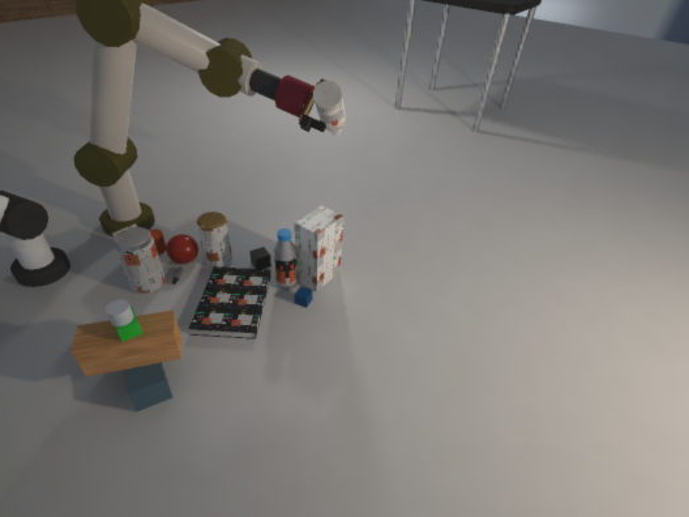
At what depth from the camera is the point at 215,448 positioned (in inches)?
25.80

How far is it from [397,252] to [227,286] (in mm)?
440

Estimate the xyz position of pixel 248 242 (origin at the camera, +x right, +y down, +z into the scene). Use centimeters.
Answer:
(-25.2, -4.2, 108.0)

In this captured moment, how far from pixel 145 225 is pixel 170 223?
0.065m

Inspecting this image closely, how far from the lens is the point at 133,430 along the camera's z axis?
671 millimetres

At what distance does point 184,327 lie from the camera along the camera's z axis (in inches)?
33.31

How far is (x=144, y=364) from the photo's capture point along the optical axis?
0.704 metres

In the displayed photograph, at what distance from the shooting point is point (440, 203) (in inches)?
51.01

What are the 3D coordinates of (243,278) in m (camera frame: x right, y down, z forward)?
(-0.232, 0.047, 0.943)

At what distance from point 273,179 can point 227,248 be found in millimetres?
437

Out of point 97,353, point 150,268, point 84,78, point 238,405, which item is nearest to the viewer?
point 97,353

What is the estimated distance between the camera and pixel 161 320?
0.699m

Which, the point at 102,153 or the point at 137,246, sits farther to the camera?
the point at 102,153

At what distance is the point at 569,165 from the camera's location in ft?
5.160

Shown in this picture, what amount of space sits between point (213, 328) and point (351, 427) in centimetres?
33.9

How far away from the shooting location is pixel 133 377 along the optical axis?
0.686 m

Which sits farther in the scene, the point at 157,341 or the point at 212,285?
the point at 212,285
